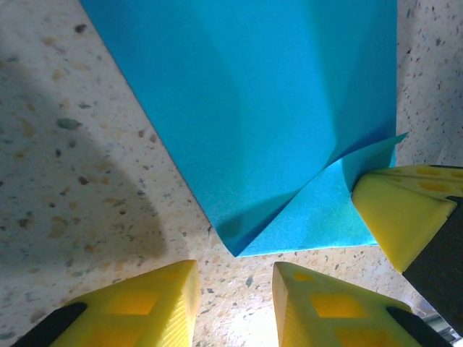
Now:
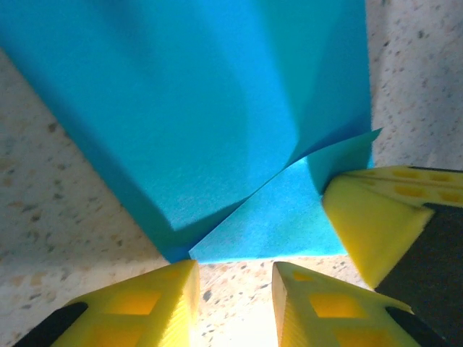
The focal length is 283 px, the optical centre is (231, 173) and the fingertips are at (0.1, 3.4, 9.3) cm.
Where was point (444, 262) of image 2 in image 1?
out of view
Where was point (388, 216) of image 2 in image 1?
[414, 207]
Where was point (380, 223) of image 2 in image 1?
[406, 213]
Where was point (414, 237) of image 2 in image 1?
[438, 226]
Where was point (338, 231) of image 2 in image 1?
[367, 223]
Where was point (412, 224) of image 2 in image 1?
[436, 215]
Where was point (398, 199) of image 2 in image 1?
[423, 193]
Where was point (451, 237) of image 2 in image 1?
out of view
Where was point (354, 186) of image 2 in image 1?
[381, 183]
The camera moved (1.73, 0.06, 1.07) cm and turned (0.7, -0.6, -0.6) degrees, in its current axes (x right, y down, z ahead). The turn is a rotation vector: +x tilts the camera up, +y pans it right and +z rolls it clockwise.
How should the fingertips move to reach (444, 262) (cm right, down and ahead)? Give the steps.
In image 1: out of view, so can't triangulate
Depth by eye ≈ 8.4 cm
Right of the camera = (x - centre x) × depth / focal length = (444 - 231) × 8.4 / 283 = 6.3 cm
Down from the camera = (y - centre y) × depth / focal length = (262 - 173) × 8.4 / 283 = 2.6 cm
Offset = (right, down, depth) - fingertips = (6.3, 2.6, 8.4) - (0.1, 3.4, 9.3) = (6.2, -0.8, -0.9) cm
Between the fingers? no
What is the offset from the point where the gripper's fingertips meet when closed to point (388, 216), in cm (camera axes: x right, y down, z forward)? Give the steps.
In image 1: (414, 207)
Lens distortion: small
Corrected for the turn = (414, 207) rotated by (-0.7, 0.6, 0.6) degrees = (418, 213)
Shift in x = 418 - 388 = 30 px
Pixels from centre = 418 - 231 = 187 px
Depth = (focal length × move right - pixels from centre × move ahead) / shift = (283 × 1.73 - 187 × 1.07) / 30 = (489.59 - 200.09) / 30 = 289.5 / 30 = 9.7 cm
Right of the camera = (x - centre x) × depth / focal length = (388 - 231) × 9.7 / 283 = 5.4 cm
Down from the camera = (y - centre y) × depth / focal length = (216 - 173) × 9.7 / 283 = 1.5 cm
Offset = (right, down, depth) - fingertips = (5.4, 1.5, 9.7) - (0.1, 3.4, 9.3) = (5.3, -1.9, 0.4) cm
Between the fingers? no
